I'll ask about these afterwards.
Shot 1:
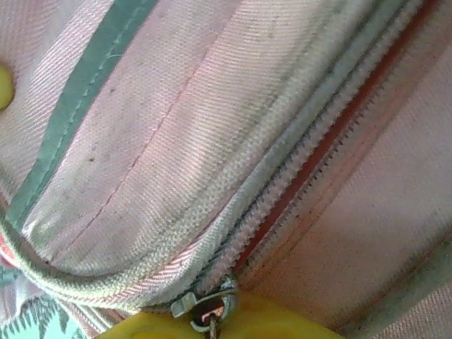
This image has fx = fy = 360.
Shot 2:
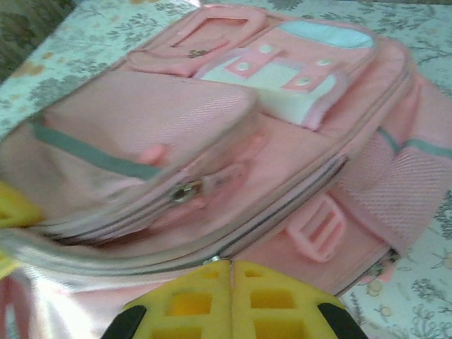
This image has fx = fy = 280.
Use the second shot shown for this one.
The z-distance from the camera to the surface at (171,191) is 12.4 cm.
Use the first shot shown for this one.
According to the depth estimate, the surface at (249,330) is 7.1 cm from the camera.
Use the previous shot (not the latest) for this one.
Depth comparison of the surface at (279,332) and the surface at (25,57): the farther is the surface at (25,57).
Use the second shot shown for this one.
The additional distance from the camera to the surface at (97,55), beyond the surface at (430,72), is 16.5 cm.
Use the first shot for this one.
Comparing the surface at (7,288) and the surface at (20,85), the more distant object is the surface at (7,288).
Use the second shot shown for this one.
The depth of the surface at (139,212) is 11.9 cm.
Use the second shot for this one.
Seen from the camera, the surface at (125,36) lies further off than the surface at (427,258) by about 26.4 cm.
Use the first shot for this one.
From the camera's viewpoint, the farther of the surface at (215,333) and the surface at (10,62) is the surface at (10,62).
